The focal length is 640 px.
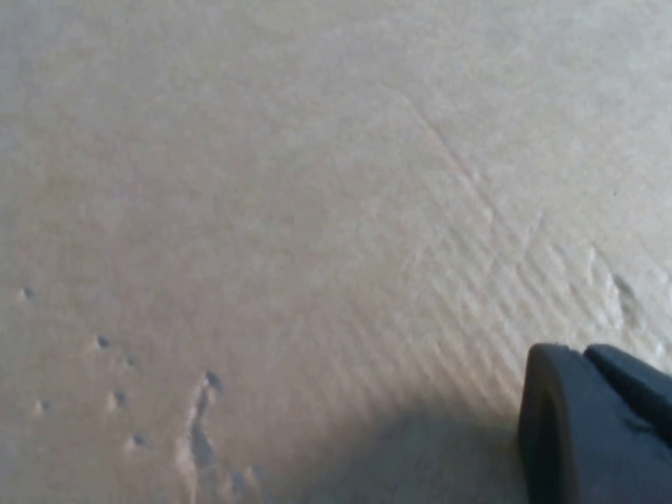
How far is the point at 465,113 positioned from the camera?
152 mm

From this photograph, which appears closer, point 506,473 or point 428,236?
point 506,473

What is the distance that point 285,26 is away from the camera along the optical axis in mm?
159

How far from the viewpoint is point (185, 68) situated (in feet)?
0.486

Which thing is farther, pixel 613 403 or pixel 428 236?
pixel 428 236

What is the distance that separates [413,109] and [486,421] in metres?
0.074

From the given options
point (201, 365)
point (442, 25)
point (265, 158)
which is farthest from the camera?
point (442, 25)

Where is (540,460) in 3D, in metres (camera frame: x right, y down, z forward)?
(0.033, 0.033, 0.105)

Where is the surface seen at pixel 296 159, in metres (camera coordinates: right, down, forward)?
(-0.009, -0.022, 0.140)

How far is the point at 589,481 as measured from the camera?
7.5 cm

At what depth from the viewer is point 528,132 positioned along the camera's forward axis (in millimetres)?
151

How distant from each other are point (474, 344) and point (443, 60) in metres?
0.075

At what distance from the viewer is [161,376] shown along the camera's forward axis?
0.115 meters

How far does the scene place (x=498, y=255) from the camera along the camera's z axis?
13.4cm

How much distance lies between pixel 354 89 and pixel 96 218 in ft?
0.215

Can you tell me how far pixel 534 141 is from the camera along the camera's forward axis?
0.493 ft

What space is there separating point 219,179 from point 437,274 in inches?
1.96

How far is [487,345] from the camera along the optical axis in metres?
0.124

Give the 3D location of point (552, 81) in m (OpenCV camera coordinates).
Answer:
(0.054, -0.044, 0.161)

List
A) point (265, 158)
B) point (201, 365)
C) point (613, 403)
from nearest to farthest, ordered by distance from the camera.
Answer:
point (613, 403), point (201, 365), point (265, 158)

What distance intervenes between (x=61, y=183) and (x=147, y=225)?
20mm

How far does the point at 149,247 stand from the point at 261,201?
0.025 meters
